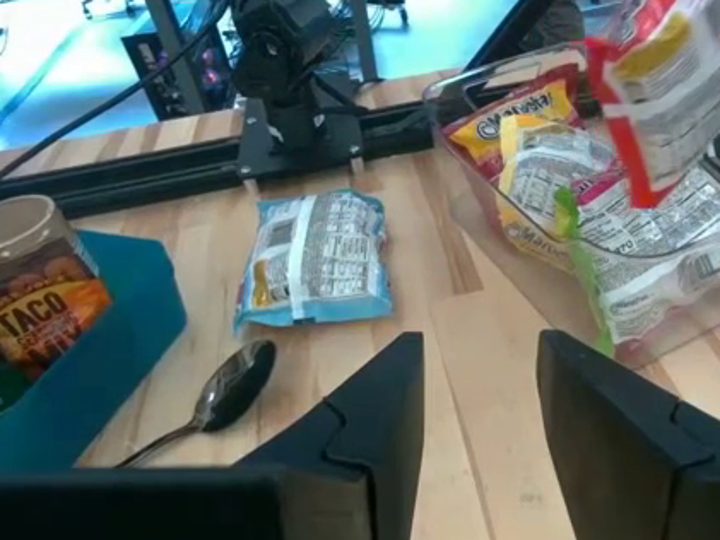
Tell me which of the point at <59, 88> and the point at <503, 358> is more distant from the lens.
Answer:
the point at <59, 88>
For the log: distance between the point at <59, 88> and the point at <503, 358>? Use feet. Roughly is fine.
Answer:
12 feet
Which of these is closer to the viewer: the point at <421, 38> or the point at <146, 181>?
Answer:
the point at <146, 181>
how far between the point at <48, 12> and the point at <146, 181>
Use feet. Roughly is fine.
Answer:
16 feet
Less than 20 feet between the lens and the point at <48, 12>? Return a boolean.
Answer:
true
What's the distance from my viewpoint to the point at <430, 11>? Use feet. Roughly is fine.
Answer:
11 feet
